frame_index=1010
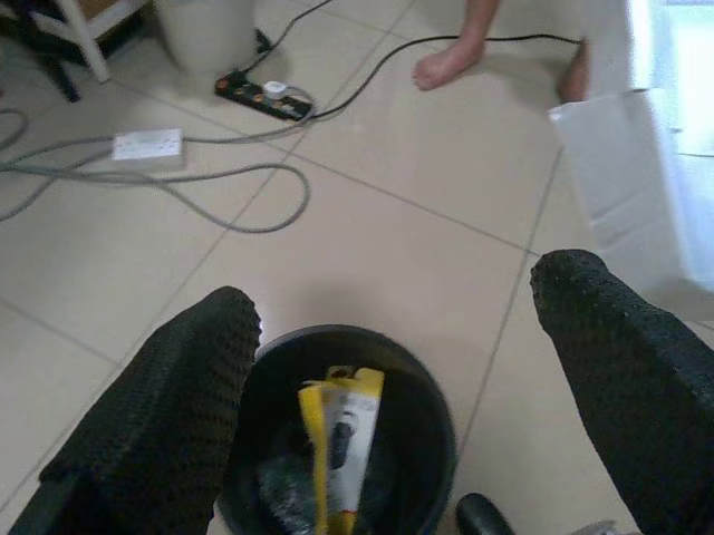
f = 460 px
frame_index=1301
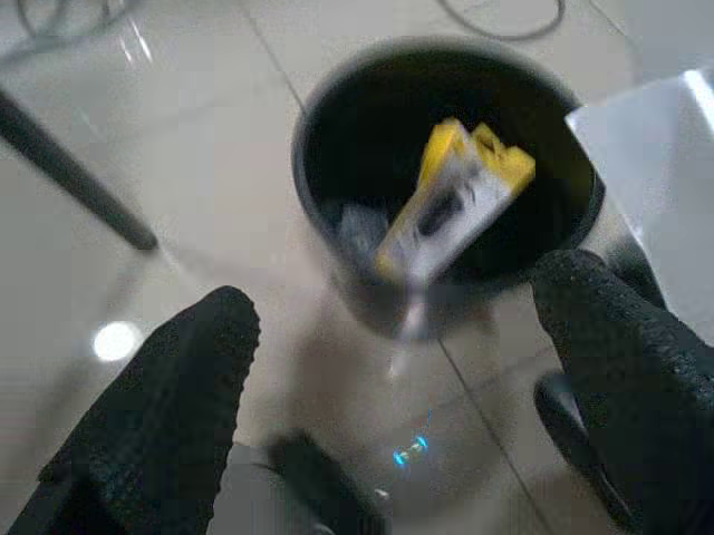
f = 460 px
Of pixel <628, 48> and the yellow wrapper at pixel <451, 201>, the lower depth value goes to the yellow wrapper at pixel <451, 201>.
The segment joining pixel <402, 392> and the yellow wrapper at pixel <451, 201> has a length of 248 millimetres.
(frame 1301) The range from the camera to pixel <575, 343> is 85 millimetres.
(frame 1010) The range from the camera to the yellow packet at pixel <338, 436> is 570 millimetres.
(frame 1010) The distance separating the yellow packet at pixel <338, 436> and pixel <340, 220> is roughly 478 millimetres.
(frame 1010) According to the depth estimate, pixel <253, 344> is 99 millimetres from the camera.
